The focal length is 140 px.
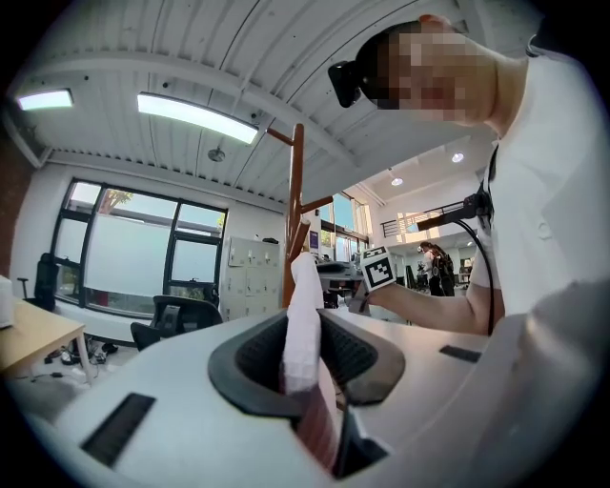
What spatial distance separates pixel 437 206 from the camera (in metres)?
4.251

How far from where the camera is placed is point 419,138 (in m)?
1.277

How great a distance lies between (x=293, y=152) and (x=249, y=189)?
9.256ft

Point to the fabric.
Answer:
(303,314)

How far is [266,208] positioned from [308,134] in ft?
6.732

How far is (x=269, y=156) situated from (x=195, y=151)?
1113mm

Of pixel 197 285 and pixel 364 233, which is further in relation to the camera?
pixel 364 233

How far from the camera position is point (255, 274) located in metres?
2.314

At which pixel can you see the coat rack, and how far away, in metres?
[295, 210], 0.306 metres

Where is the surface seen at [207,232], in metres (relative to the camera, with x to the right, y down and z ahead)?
(-2.025, -0.245, 2.626)

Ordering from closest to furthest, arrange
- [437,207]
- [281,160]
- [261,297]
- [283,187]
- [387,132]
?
[387,132]
[281,160]
[261,297]
[283,187]
[437,207]

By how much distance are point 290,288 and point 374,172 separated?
2249 millimetres

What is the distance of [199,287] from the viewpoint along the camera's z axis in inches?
94.35

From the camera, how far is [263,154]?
186.2 centimetres

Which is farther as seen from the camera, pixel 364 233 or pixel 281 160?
pixel 364 233

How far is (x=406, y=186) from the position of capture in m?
4.735

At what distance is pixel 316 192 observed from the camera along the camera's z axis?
2.671 metres

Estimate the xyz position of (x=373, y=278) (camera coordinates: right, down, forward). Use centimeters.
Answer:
(14.3, 7.4, 28.5)

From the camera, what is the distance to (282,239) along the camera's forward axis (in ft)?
11.328
